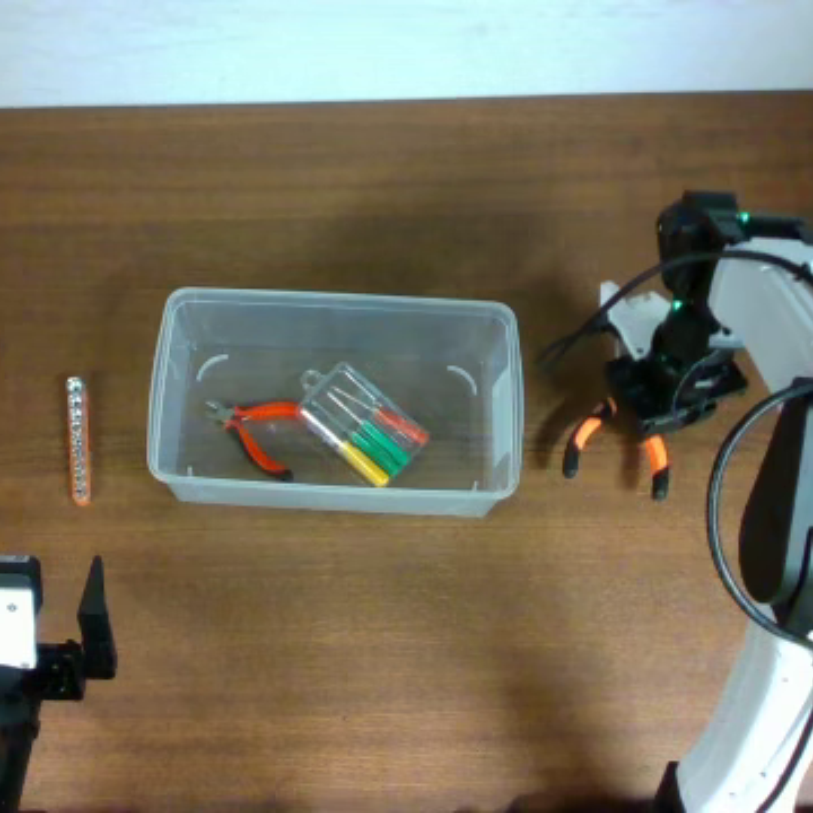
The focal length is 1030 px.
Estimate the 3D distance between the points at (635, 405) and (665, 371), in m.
0.039
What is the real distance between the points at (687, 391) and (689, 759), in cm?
28.9
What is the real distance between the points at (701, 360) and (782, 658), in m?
0.283
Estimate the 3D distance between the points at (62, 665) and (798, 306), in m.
0.527
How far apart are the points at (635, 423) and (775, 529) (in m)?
0.305
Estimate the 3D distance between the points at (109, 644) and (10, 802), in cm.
12.4
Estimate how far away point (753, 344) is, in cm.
65.2
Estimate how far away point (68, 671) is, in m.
0.714
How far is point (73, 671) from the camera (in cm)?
71.4
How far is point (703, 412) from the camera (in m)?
0.868
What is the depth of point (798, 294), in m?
0.622
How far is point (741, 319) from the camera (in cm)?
66.8
